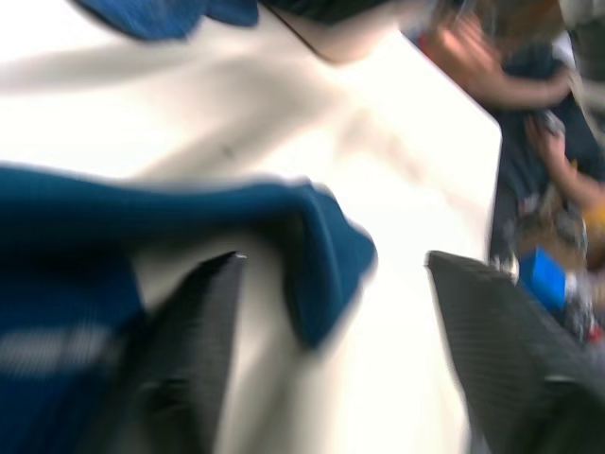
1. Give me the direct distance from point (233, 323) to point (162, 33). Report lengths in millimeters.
Roughly 188 mm
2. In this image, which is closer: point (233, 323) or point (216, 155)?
Point (233, 323)
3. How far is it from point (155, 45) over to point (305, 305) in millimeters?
Roughly 171 mm
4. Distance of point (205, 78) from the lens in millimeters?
Roughly 215 mm
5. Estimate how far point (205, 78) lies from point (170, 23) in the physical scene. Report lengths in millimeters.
Roughly 35 mm
